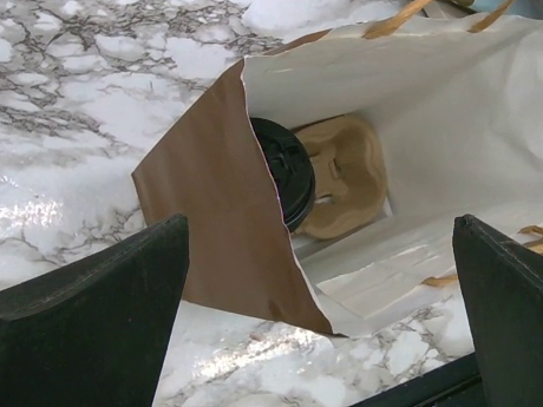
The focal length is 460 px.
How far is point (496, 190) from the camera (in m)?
0.343
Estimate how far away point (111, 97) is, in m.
0.396
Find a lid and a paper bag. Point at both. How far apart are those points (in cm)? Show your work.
Lid: pixel (286, 156), depth ~ 30.9 cm
Paper bag: pixel (472, 113), depth ~ 34.9 cm
Offset across the image ~ 14.0 cm
Depth offset = 34.9 - 30.9 = 4.0 cm
Total distance = sqrt(offset across the image**2 + depth offset**2) = sqrt(14.0**2 + 4.0**2) = 14.6 cm
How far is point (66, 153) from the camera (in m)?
0.369
